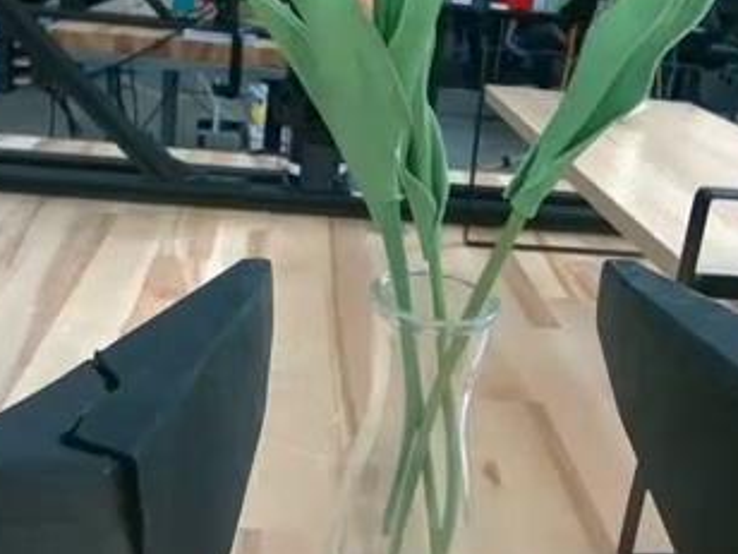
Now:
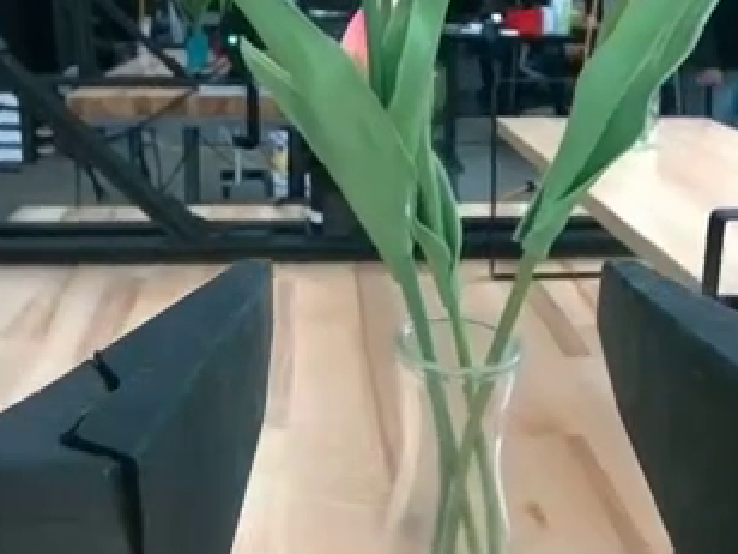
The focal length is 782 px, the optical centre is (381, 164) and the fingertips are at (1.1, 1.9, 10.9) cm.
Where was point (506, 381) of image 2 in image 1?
[480, 340]
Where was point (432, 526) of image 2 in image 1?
[391, 478]
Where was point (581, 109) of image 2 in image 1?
[585, 67]
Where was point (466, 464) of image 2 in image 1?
[431, 418]
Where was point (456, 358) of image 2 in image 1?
[432, 311]
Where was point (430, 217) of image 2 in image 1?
[419, 165]
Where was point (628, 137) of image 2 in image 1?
[631, 100]
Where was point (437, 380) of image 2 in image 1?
[410, 330]
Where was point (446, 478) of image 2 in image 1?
[410, 431]
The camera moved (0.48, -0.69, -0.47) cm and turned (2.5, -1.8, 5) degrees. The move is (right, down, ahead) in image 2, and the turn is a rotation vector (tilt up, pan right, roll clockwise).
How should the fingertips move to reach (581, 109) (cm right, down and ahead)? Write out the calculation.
Match in image 1: (585, 67)
Lens distortion: small
Without the rotation = (585, 67) rotated by (-2.5, 1.8, -5) degrees = (603, 82)
Parallax in y = 82 − 109 = -27 px
Pixels from centre = 82 − 164 = -82 px
Depth = (focal length × move down − pixels from centre × move ahead) ÷ parallax = (782 × (-0.69) − (-82) × (-0.47)) ÷ (-27) = (-539.58 − 38.54) ÷ (-27) = -578.12 ÷ (-27) = 21.4 cm
Right of the camera = (x − centre x) × depth ÷ focal length = (581 − 381) × 21.4 ÷ 782 = 5.5 cm
Down from the camera = (y − centre y) × depth ÷ focal length = (109 − 164) × 21.4 ÷ 782 = -1.5 cm
Offset = (right, down, depth) − fingertips = (5.5, -1.5, 21.4) − (1.1, 1.9, 10.9) = (4.4, -3.4, 10.5) cm
Is that point where the fingertips would close? no
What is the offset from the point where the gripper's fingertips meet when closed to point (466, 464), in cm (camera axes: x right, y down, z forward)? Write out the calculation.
Match in image 1: (431, 418)
Lens distortion: small
Without the rotation = (431, 418) rotated by (-2.5, 1.8, -5) degrees = (481, 451)
Parallax in x = 481 − 466 = 15 px
Pixels from centre = 481 − 381 = 100 px
Depth = (focal length × move right − pixels from centre × move ahead) ÷ parallax = (782 × 0.48 − 100 × (-0.47)) ÷ 15 = (375.36 − (-47)) ÷ 15 = 422.36 ÷ 15 = 28.2 cm
Right of the camera = (x − centre x) × depth ÷ focal length = (466 − 381) × 28.2 ÷ 782 = 3.1 cm
Down from the camera = (y − centre y) × depth ÷ focal length = (464 − 164) × 28.2 ÷ 782 = 10.8 cm
Offset = (right, down, depth) − fingertips = (3.1, 10.8, 28.2) − (1.1, 1.9, 10.9) = (2.0, 8.9, 17.3) cm
Is that point where the fingertips would close? no
